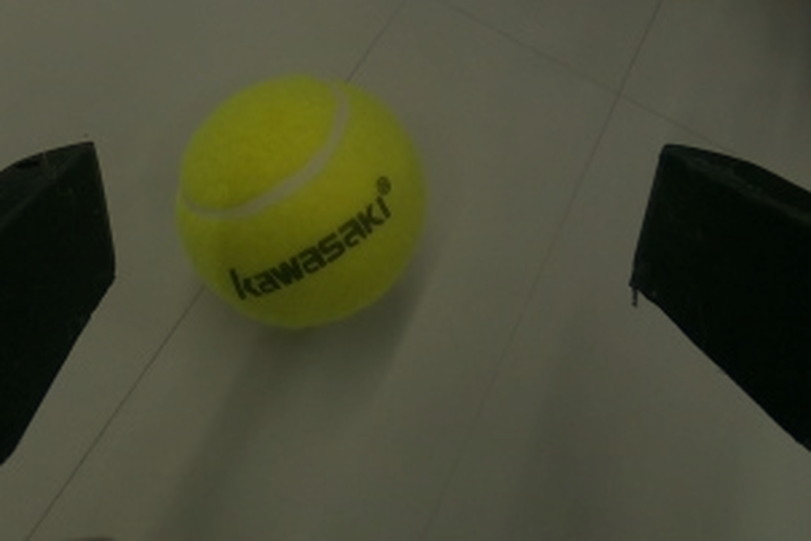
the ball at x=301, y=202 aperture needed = 6.1 cm
